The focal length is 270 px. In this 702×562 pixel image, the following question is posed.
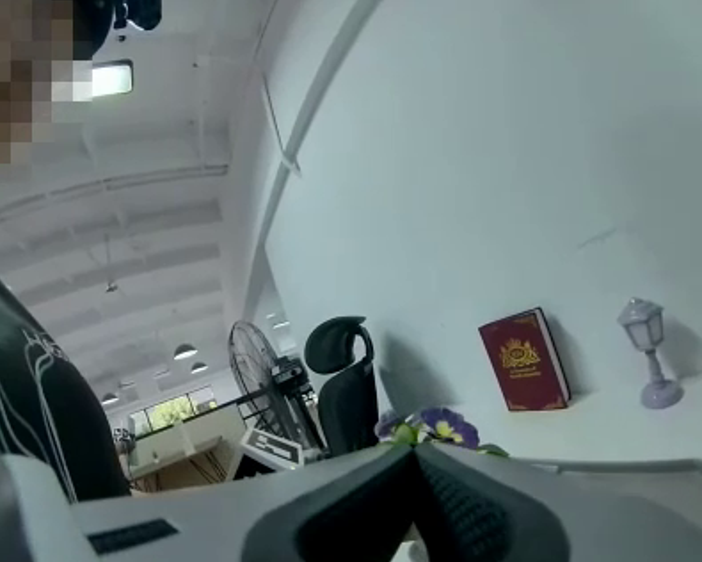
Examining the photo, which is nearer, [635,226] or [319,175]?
[635,226]

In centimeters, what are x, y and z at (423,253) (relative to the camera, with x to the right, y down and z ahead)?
(20.5, -8.1, 74.7)

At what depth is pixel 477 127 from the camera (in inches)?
20.77

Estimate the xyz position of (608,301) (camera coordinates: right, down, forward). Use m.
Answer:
(0.461, 0.030, 0.343)

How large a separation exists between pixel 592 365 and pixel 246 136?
2557mm

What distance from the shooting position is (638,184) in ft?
0.88

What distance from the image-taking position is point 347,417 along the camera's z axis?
2.203 feet

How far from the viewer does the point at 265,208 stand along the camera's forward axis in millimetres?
1839

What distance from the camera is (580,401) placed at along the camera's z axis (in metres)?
0.38

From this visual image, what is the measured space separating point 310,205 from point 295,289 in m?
0.62

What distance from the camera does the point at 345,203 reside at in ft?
3.51

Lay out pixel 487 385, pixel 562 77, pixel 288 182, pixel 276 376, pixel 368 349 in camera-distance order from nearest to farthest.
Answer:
1. pixel 562 77
2. pixel 487 385
3. pixel 368 349
4. pixel 276 376
5. pixel 288 182

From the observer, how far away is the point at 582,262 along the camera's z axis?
382 millimetres

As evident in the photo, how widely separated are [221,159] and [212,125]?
1.394 feet

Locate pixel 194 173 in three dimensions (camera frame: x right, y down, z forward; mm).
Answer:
(-1701, -1138, 2749)

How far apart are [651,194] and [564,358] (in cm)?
36.6

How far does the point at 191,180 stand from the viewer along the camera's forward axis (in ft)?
10.07

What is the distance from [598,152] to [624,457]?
500mm

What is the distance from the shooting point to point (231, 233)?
10.766 ft

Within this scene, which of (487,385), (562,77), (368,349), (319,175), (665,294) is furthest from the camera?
(319,175)

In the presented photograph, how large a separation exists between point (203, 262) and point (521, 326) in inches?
187.94

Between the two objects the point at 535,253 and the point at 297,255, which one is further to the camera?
the point at 297,255

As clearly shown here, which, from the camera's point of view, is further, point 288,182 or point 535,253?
point 288,182
